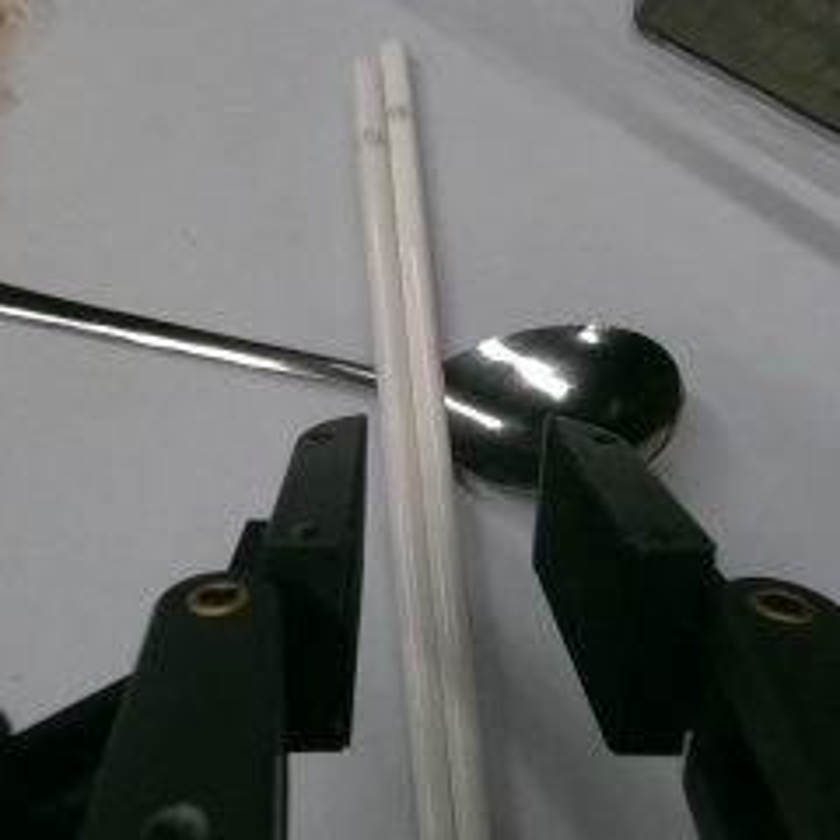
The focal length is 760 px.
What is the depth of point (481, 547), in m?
0.139
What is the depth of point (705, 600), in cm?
7.0
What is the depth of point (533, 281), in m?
0.166
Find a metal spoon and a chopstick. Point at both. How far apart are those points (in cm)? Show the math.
Metal spoon: at (593, 376), depth: about 13.4 cm
Chopstick: at (397, 229), depth: about 17.0 cm
Offset in the image plane: about 4.8 cm
Depth offset = 17.0 - 13.4 = 3.6 cm
Distance = sqrt(offset in the image plane^2 + depth offset^2) = sqrt(4.8^2 + 3.6^2) = 6.0 cm
